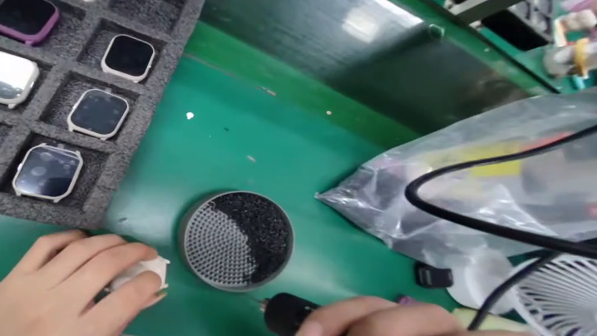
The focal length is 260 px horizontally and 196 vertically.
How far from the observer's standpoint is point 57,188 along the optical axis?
13.2 centimetres

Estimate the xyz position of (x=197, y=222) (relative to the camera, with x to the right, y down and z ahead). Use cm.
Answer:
(-8.4, 6.7, 23.0)

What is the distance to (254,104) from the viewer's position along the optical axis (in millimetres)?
313

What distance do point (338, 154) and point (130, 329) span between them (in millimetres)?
336

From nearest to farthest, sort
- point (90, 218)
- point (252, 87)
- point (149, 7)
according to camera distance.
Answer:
point (90, 218) < point (149, 7) < point (252, 87)

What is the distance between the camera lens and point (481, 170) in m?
0.381

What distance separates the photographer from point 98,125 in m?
0.155

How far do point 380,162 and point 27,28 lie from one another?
386 millimetres

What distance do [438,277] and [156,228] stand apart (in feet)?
1.202

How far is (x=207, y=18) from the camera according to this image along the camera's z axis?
0.293 m

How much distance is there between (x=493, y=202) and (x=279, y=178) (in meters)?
0.189

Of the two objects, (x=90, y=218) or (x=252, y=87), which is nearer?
(x=90, y=218)

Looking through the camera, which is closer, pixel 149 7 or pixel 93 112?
pixel 93 112

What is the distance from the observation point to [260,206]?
0.267 metres

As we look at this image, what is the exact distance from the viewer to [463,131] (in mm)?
352

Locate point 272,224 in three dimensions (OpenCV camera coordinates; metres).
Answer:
(-0.023, 0.073, 0.273)

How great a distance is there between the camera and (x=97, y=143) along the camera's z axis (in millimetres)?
150

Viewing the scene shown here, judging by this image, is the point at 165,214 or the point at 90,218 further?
the point at 165,214

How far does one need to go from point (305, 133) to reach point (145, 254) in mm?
256

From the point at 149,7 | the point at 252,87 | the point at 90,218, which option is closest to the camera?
the point at 90,218

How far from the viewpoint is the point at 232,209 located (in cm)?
25.2

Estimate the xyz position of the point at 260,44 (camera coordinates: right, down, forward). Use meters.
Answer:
(-0.043, -0.201, 0.341)

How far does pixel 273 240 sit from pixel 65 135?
0.223 meters
